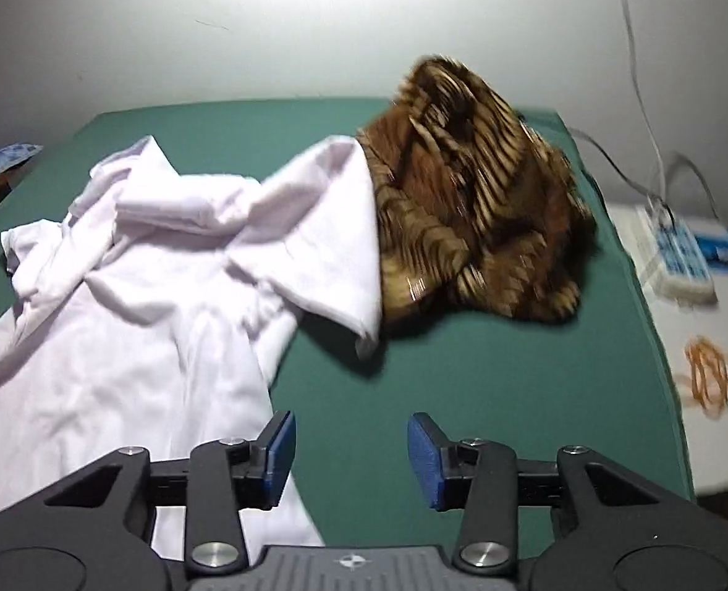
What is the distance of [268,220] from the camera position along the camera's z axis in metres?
0.383

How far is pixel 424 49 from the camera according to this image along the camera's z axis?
60.7cm

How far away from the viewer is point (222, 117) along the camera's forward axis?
60.3 centimetres

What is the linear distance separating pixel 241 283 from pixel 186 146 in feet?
1.006

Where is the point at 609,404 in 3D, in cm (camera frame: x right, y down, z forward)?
(16.7, 7.2, 27.7)

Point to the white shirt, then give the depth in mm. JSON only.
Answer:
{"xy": [115, 326], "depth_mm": 317}

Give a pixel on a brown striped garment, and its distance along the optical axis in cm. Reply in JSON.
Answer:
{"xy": [474, 215], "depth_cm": 35.7}

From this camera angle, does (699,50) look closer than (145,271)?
No

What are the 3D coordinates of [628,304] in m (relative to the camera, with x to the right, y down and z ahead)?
(0.219, 0.005, 0.339)

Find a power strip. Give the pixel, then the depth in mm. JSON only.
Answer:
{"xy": [678, 259], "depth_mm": 529}

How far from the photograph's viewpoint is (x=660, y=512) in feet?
0.191

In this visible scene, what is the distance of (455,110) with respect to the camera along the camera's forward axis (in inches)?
13.96

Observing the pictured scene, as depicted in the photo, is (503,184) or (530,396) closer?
(530,396)

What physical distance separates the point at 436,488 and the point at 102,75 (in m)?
0.874

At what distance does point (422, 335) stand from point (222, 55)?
585 mm

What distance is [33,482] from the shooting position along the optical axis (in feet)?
0.742

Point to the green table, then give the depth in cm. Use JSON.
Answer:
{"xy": [505, 388], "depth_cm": 28.9}

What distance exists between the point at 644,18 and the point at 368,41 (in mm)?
423

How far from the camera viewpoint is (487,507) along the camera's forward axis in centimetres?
6.9

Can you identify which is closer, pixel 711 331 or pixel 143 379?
pixel 143 379

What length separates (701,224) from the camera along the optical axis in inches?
25.66
